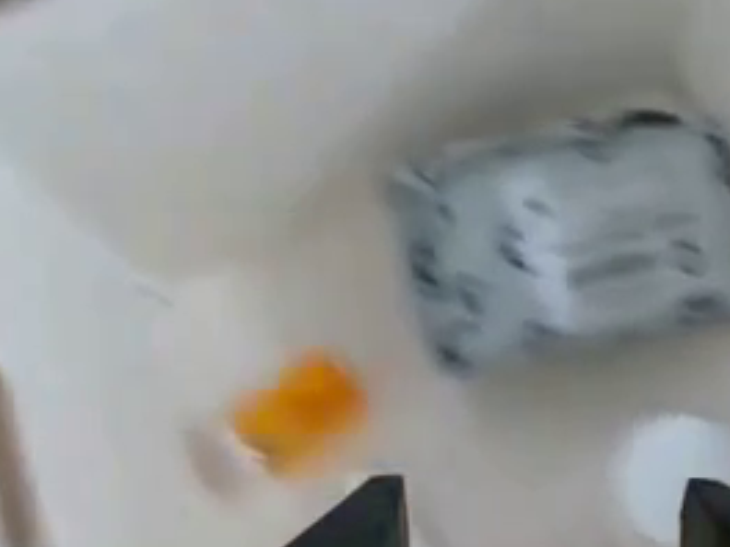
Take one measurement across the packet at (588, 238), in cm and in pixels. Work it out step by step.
Real size ≈ 11.6 cm
Opposite edges: (564, 120), (610, 342)
Apparent size = sqrt((610 - 564)^2 + (342 - 120)^2) = 227 px
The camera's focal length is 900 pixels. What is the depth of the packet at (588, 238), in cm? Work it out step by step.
Depth = focal length * real size / apparent size = 900 * 11.6 / 227 = 46.0 cm
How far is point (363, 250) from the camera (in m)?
0.52
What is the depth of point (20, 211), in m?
0.40
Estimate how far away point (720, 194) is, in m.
0.46
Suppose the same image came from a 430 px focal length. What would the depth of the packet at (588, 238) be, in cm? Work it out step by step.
Depth = focal length * real size / apparent size = 430 * 11.6 / 227 = 22.0 cm
